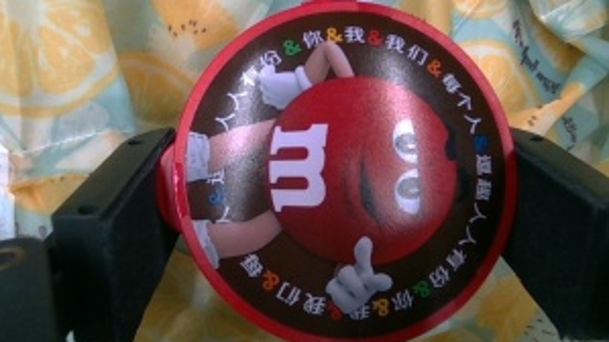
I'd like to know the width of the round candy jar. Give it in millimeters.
63 millimeters.
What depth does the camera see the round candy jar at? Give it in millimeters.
81 millimeters.
